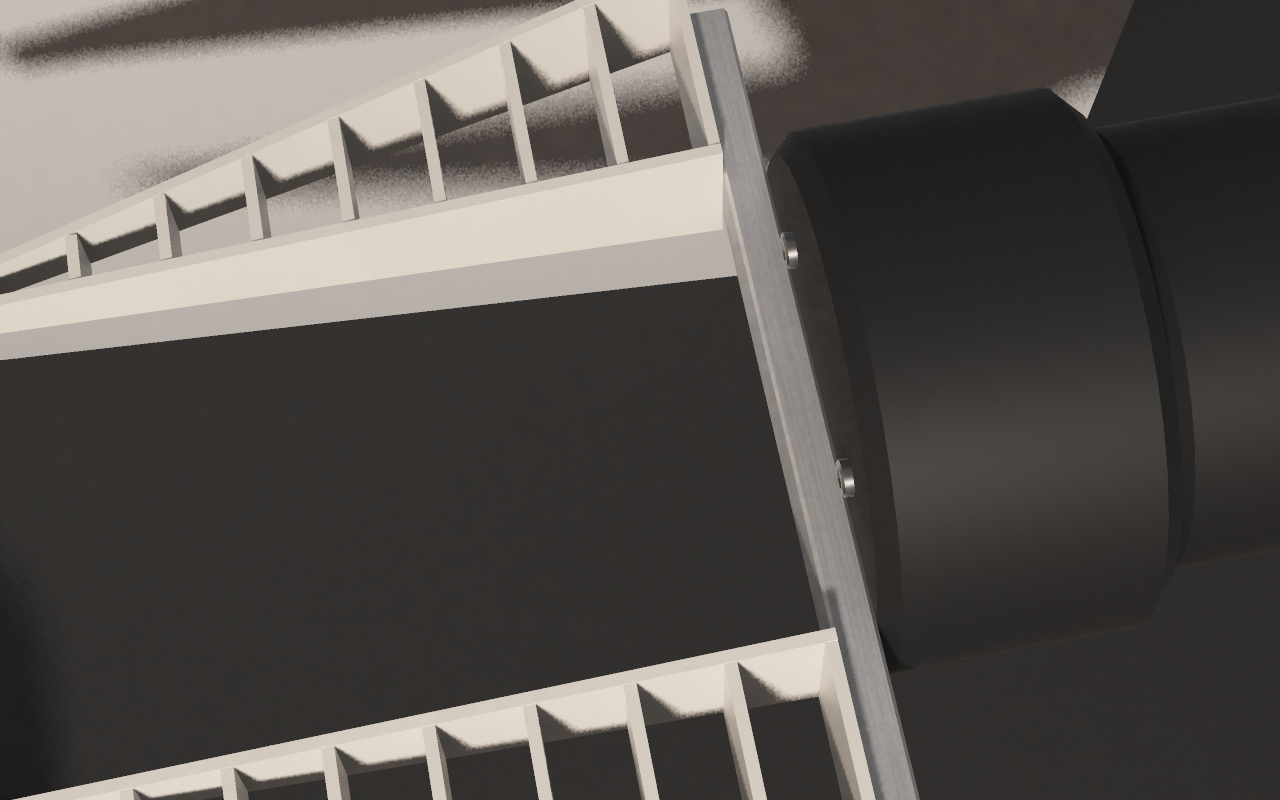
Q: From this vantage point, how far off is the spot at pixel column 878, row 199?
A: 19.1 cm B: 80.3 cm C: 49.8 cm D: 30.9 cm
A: D
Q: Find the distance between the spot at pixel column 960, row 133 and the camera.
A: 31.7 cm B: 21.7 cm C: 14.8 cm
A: A
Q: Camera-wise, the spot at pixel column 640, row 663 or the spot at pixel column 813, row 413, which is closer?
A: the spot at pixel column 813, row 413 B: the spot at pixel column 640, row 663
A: A
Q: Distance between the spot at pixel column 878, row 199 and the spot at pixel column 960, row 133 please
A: 1.7 cm
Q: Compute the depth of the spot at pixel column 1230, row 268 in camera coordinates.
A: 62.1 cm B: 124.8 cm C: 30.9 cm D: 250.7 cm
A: C
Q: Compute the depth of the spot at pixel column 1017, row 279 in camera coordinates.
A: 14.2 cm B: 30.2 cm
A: B
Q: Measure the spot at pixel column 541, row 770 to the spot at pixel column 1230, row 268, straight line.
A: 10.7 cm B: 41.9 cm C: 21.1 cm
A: A
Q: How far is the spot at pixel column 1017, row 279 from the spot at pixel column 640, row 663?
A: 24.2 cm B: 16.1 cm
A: A
